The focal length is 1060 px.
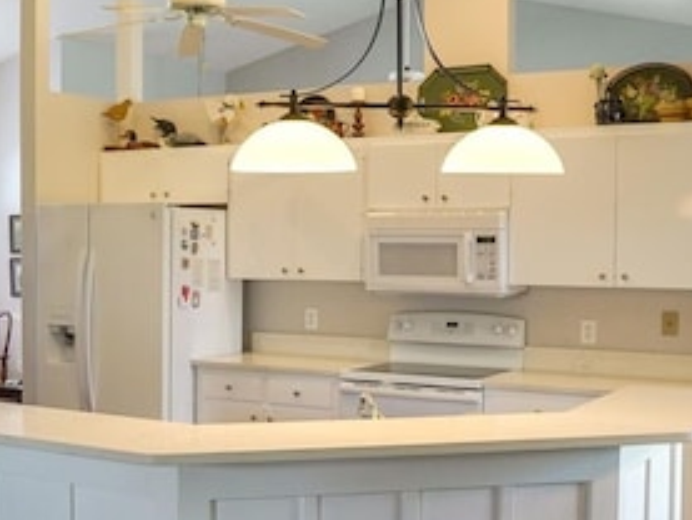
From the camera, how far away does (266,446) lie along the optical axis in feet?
8.55

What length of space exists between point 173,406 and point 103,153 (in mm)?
1657

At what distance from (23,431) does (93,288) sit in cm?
286

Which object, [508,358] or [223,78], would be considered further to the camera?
[223,78]

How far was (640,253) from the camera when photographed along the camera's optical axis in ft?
16.1

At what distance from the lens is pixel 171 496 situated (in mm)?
2593

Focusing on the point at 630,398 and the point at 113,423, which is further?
the point at 630,398

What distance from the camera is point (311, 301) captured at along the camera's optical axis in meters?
6.10

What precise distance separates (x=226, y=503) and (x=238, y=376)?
3.01 metres

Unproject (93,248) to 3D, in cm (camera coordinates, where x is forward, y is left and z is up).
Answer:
(558, 135, 6)

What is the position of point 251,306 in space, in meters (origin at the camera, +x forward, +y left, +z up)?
(6.25, 0.57, -0.28)

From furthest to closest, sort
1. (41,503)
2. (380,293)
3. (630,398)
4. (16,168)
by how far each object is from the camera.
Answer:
(16,168) > (380,293) > (630,398) > (41,503)

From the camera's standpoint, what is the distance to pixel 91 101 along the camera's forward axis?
619cm

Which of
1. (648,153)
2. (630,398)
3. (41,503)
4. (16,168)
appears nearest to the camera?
(41,503)

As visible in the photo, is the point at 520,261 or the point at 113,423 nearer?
the point at 113,423

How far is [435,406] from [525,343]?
0.71 metres

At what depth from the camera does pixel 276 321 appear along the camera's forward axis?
6199mm

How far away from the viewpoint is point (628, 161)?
4.91 meters

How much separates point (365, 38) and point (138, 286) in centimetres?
460

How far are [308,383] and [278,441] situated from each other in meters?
2.85

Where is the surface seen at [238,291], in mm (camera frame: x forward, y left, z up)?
(6137, 628, -183)

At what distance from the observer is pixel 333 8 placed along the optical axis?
901cm

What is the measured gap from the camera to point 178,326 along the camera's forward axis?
18.3 feet
